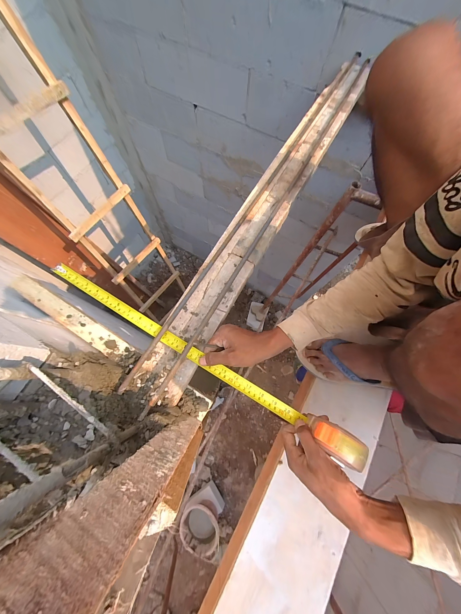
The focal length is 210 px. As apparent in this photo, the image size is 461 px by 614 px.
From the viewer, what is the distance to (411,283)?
1.003ft

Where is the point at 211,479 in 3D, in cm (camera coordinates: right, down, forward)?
(-16.0, 143.5, 171.8)

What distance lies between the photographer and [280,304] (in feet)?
8.133

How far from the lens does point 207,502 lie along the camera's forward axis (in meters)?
1.610

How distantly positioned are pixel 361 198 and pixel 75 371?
3.401 feet

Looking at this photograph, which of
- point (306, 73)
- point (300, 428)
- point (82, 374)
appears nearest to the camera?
point (82, 374)

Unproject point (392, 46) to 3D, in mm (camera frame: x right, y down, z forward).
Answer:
(219, -352, 279)

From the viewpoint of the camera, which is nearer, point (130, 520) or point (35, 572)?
point (35, 572)

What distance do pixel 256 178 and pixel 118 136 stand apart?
109.8 cm

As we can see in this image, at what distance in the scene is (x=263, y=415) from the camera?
207.7 centimetres

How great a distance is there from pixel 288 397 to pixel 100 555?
2.299 metres

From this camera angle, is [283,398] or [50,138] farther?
[283,398]

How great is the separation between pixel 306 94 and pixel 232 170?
53.9 centimetres

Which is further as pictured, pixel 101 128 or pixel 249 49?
pixel 101 128

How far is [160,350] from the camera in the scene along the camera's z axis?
379mm

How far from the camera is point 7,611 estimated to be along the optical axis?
0.206ft

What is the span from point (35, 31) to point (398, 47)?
1.639 metres

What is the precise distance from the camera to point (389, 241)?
0.320 metres

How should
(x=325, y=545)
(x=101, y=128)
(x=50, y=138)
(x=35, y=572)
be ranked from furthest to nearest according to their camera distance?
(x=101, y=128) → (x=50, y=138) → (x=325, y=545) → (x=35, y=572)

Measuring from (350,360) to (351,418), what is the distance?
0.138 metres

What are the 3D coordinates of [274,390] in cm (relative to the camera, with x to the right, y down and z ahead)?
(46.5, 88.1, 217.4)

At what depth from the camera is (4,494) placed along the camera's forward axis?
19.0 cm

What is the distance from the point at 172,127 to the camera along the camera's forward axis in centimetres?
126.6
